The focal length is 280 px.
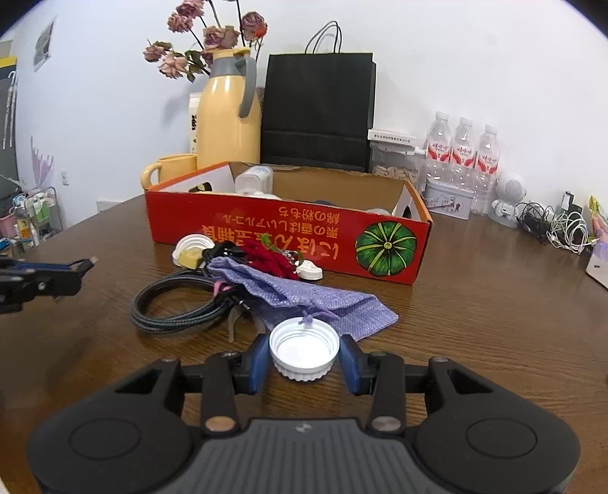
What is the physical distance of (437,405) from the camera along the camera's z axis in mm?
68

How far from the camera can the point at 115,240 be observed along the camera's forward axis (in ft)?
1.11

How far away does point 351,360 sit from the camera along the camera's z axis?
0.353 feet

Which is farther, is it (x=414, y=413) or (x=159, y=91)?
(x=159, y=91)

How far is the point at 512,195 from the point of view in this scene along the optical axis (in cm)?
51.5

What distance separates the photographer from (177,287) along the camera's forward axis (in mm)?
248

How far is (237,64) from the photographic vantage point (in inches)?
17.14

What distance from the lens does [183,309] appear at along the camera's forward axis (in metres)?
0.22

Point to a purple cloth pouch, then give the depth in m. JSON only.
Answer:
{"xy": [315, 296], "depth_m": 0.188}

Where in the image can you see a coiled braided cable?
(175, 308)

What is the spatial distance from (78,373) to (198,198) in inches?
8.28

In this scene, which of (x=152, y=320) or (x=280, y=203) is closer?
(x=152, y=320)

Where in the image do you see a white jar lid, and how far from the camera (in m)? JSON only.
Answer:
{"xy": [304, 348], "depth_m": 0.144}

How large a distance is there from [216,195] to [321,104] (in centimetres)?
41.2

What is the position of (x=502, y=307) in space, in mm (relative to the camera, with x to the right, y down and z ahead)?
(216, 36, 252)

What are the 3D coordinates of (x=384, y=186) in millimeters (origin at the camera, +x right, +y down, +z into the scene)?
(134, -146, 443)

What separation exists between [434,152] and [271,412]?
0.63 m

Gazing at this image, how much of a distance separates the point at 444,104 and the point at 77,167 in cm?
161.6

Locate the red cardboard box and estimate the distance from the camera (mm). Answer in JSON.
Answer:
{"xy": [289, 232], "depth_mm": 279}

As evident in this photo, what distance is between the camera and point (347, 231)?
0.866 feet
